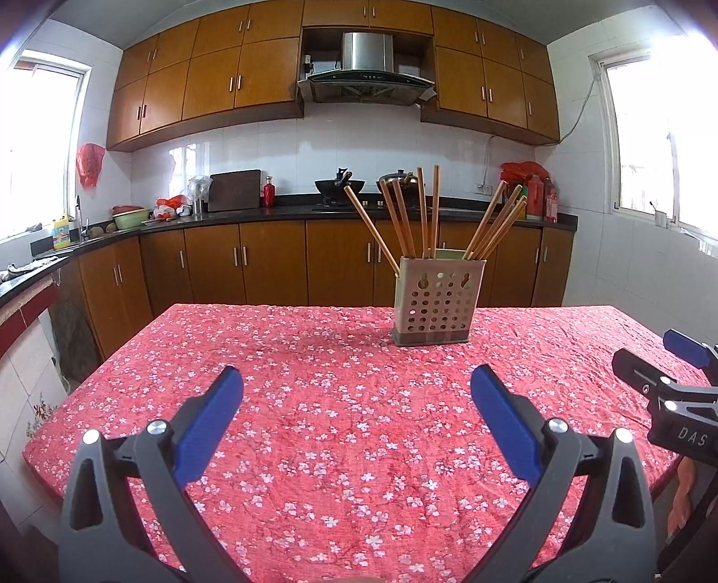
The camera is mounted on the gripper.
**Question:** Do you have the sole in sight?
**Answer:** Nope.

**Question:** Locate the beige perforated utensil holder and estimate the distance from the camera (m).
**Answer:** (439, 302), 0.40 m

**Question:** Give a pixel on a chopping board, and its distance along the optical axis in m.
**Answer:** (234, 189), 1.77 m

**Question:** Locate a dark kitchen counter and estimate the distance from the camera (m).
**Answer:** (225, 218), 1.39 m

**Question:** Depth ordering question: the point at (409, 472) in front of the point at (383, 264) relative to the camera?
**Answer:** Yep.

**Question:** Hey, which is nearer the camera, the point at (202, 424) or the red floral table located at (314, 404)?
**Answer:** point at (202, 424)

